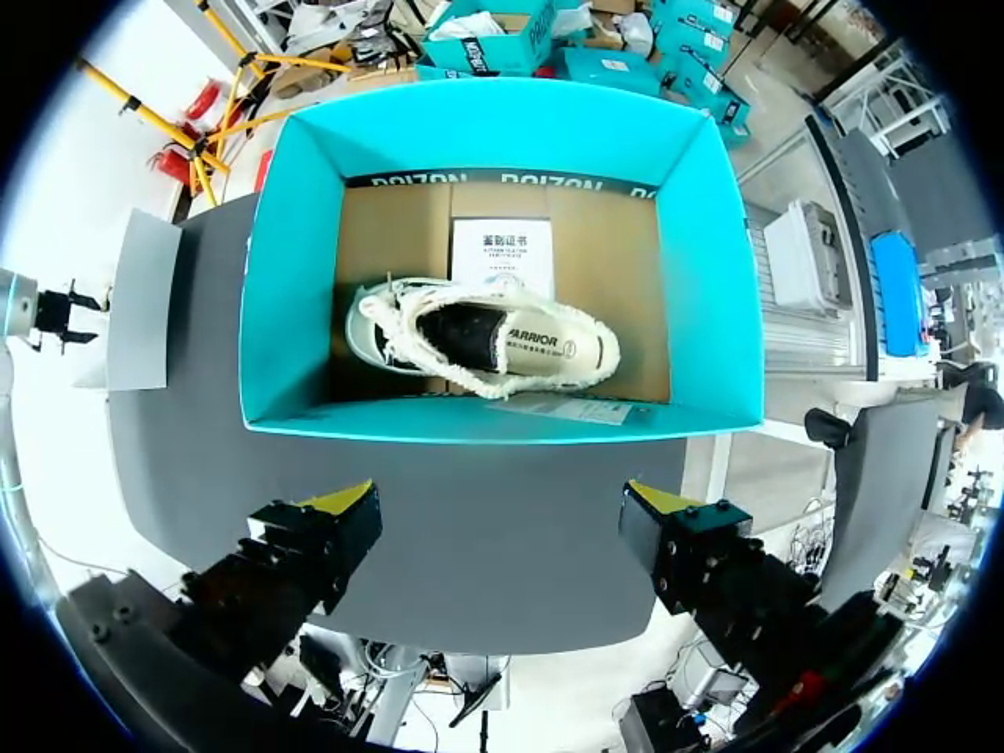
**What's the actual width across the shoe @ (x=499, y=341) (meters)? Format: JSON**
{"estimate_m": 0.082}

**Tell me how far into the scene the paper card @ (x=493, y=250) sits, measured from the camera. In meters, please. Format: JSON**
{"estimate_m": 0.344}

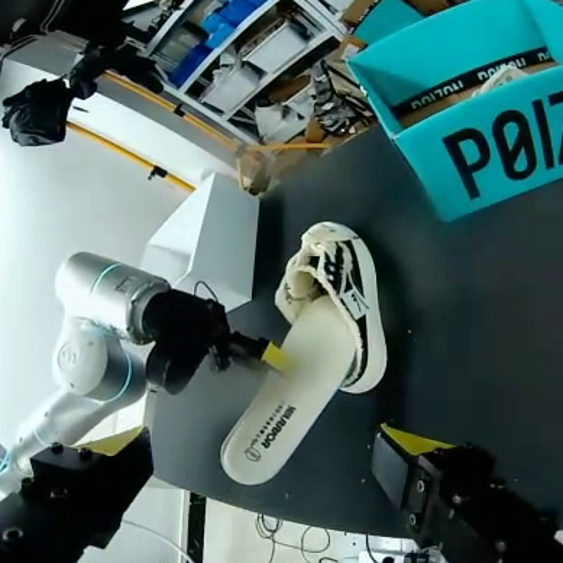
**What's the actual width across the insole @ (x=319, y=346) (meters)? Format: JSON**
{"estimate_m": 0.069}

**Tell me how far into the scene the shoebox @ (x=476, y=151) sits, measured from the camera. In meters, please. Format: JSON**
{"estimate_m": 0.220}

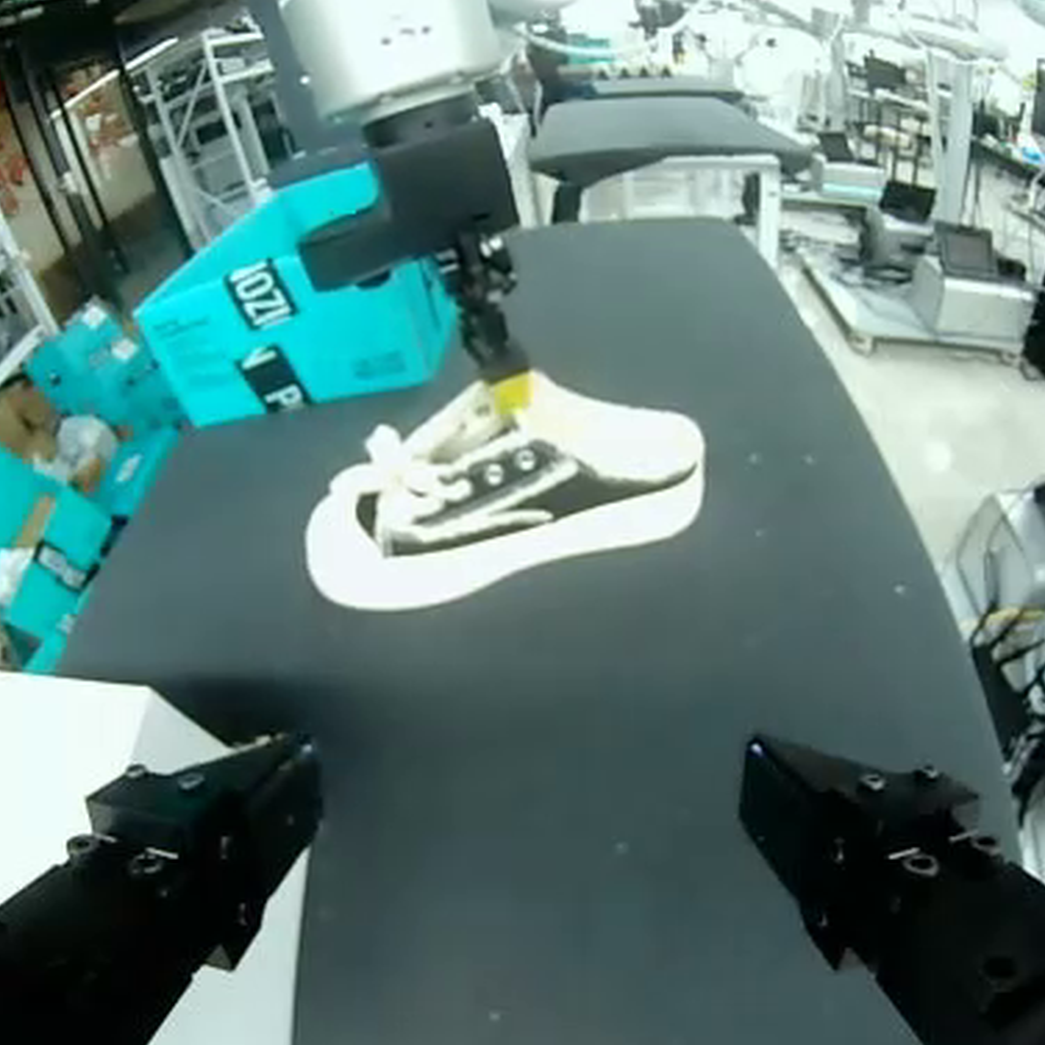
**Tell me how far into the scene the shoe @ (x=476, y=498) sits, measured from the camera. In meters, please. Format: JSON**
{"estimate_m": 0.321}

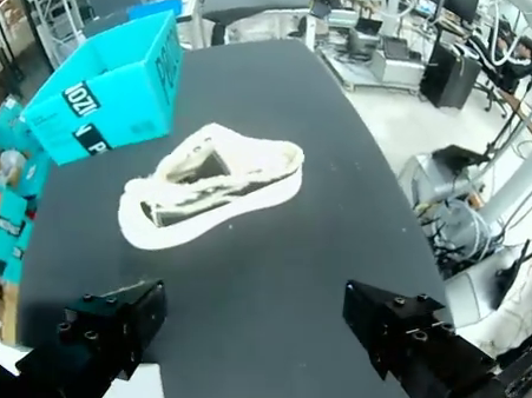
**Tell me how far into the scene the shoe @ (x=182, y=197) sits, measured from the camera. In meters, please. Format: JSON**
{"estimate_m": 0.270}

